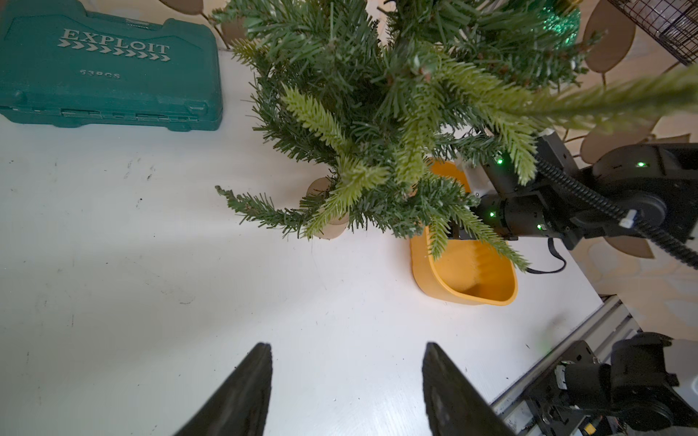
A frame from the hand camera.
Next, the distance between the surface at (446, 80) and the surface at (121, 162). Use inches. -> Approximately 15.9 in
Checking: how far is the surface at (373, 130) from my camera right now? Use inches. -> Approximately 5.9 in
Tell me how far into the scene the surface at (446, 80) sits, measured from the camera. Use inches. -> Approximately 5.2 in
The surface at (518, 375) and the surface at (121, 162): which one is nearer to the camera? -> The surface at (121, 162)
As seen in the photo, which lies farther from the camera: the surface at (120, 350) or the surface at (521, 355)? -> The surface at (521, 355)
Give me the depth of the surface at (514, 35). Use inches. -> Approximately 5.6 in
